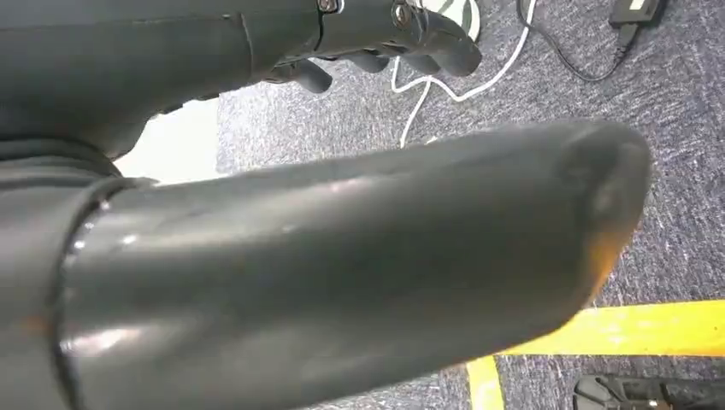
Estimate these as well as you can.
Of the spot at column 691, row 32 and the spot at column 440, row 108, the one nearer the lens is the spot at column 691, row 32.
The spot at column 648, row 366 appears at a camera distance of 18.0 inches.
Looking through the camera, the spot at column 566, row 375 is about 20.8 inches away.
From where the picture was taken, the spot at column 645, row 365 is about 18.1 inches away.
